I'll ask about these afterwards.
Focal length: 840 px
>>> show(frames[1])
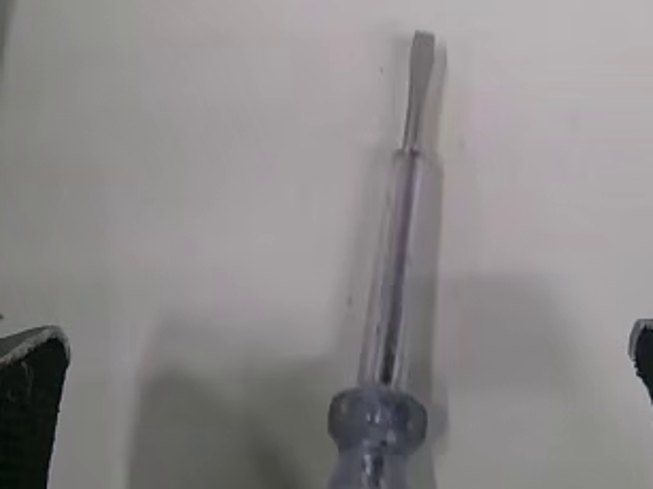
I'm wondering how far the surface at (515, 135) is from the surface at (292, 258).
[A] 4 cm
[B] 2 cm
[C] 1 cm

A

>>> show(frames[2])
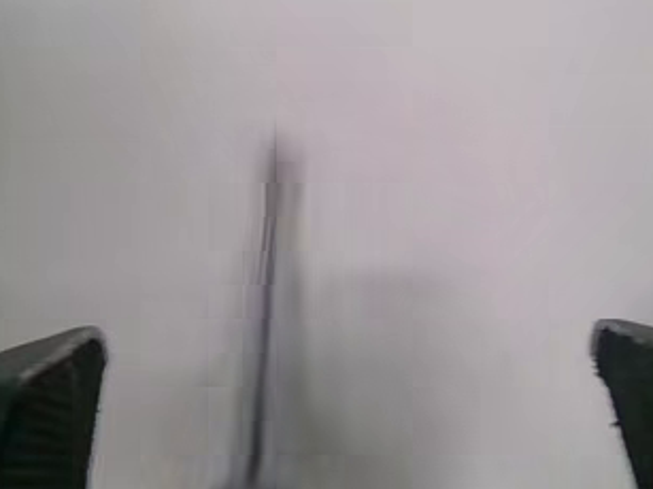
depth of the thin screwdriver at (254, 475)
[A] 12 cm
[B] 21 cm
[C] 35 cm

A

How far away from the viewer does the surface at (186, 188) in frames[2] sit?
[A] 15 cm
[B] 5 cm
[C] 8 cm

A

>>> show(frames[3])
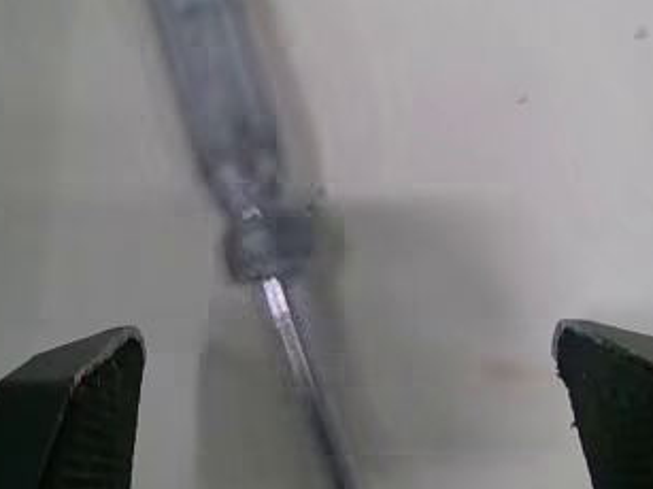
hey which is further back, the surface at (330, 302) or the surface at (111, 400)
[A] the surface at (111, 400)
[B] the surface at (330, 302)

B

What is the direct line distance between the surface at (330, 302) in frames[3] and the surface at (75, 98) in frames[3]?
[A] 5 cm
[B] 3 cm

A

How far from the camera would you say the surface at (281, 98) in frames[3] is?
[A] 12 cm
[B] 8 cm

A

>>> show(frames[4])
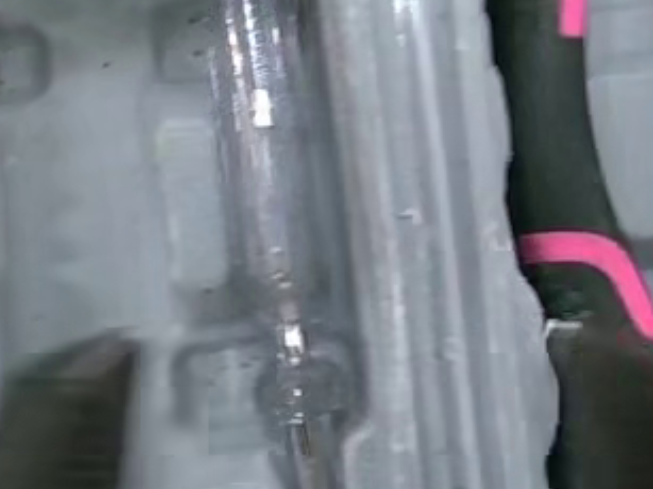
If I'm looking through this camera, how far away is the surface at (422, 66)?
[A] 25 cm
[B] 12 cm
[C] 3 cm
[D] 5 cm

B

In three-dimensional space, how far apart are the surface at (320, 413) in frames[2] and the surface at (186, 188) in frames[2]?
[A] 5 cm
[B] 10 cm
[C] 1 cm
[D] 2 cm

A

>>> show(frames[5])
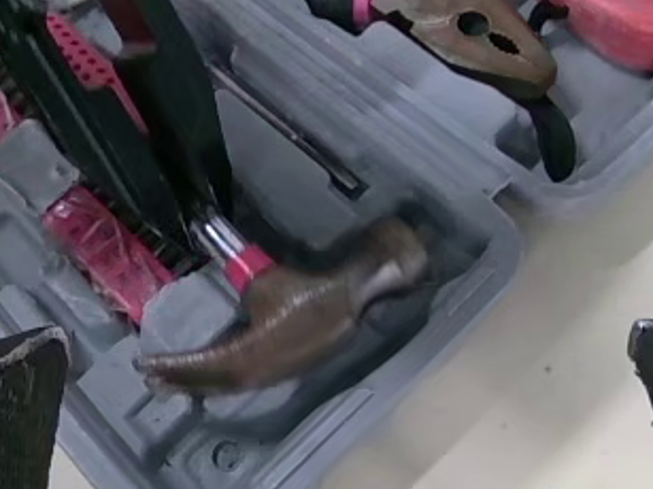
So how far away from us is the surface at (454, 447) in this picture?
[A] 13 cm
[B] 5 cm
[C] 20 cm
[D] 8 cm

C

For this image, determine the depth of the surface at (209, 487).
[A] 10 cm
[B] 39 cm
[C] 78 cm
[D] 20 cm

D

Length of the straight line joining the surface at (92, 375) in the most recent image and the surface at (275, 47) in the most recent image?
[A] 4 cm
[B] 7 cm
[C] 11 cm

C

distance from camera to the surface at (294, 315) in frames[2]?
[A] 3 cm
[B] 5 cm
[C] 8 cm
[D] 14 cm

D

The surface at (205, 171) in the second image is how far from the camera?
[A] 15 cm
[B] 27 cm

A

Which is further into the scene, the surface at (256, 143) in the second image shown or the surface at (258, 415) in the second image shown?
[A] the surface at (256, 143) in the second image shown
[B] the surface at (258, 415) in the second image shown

A

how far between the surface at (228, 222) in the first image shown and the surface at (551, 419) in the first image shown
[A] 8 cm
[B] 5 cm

B

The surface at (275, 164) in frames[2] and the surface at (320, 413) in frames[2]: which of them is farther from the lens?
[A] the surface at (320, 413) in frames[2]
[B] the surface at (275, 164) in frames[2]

B

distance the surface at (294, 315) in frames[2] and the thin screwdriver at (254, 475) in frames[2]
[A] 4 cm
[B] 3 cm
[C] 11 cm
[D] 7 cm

B

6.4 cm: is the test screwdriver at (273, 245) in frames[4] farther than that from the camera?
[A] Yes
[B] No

A

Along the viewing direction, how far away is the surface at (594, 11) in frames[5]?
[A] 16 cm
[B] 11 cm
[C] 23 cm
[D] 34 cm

C

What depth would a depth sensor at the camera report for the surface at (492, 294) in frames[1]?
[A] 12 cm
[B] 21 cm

A

